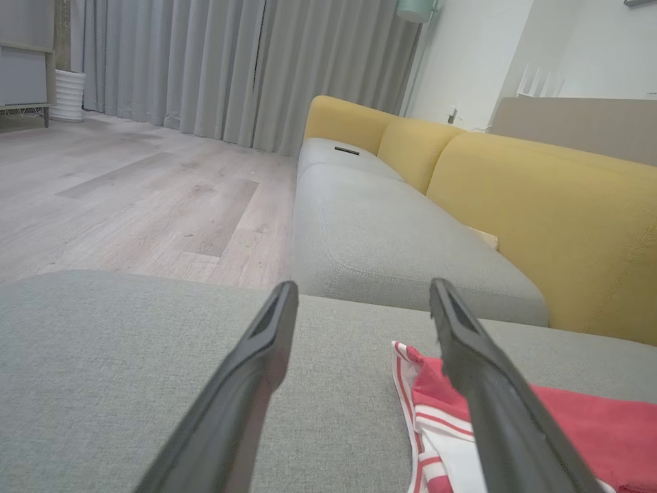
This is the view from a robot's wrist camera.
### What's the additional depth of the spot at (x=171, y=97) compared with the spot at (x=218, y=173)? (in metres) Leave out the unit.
1.07

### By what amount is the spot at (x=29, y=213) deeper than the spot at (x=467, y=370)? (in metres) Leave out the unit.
1.18

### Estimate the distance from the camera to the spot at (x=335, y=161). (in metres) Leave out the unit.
1.63

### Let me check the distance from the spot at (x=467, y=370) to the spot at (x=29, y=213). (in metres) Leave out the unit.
1.61

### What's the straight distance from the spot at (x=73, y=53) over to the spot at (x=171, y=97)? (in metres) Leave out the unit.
0.85

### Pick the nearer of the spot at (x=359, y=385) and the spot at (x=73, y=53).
spot at (x=359, y=385)

